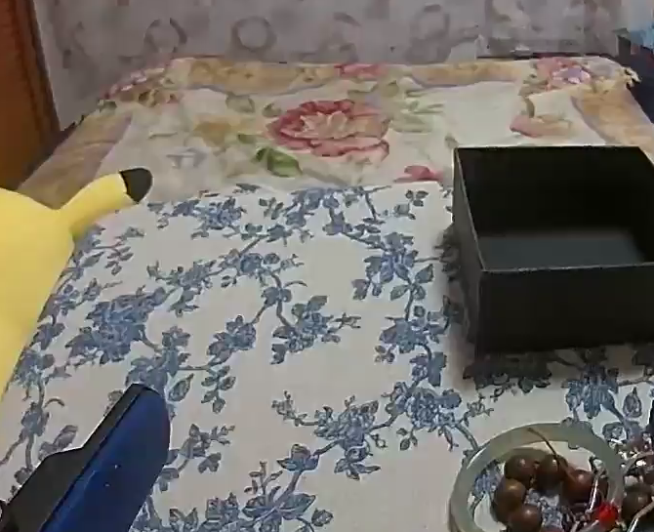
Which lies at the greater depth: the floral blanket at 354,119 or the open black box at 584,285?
The floral blanket is further away.

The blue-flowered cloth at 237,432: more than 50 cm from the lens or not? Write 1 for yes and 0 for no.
0

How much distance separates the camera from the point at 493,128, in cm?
117.6 cm from the camera.

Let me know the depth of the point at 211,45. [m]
It's about 2.106 m away.

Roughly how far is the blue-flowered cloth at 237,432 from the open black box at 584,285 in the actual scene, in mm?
My estimate is 182 mm.

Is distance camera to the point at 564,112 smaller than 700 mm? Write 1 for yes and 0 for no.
0

